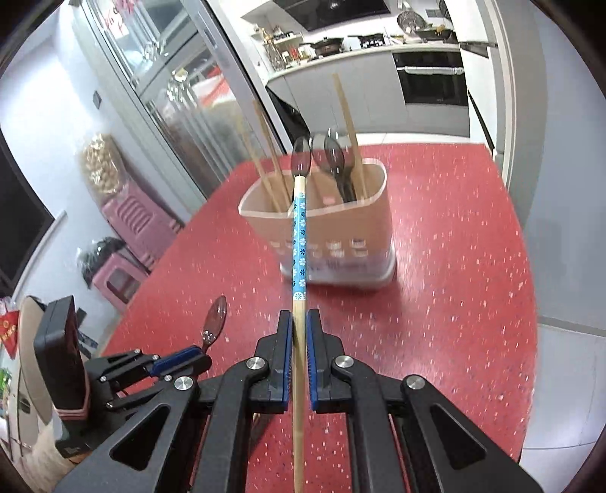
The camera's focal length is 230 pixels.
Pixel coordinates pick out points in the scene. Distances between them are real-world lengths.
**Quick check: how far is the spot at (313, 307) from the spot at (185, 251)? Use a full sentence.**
The real-world distance between the spot at (313, 307) and the spot at (185, 251) is approximately 37.5 centimetres.

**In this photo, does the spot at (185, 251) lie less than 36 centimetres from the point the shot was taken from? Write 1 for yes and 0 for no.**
0

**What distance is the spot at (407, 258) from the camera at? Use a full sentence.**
In camera coordinates, the spot at (407, 258) has a depth of 27.9 centimetres.

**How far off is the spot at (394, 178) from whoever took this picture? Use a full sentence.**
From where the picture was taken, the spot at (394, 178) is about 39.3 centimetres away.

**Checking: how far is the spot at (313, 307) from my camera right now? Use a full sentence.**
The range from the camera to the spot at (313, 307) is 28.6 centimetres.

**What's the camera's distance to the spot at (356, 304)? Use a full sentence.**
By my estimate, the spot at (356, 304) is 26.9 centimetres from the camera.

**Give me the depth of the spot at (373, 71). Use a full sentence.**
The distance between the lens and the spot at (373, 71) is 129.3 centimetres.

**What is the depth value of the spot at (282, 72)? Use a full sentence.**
By my estimate, the spot at (282, 72) is 164.2 centimetres from the camera.

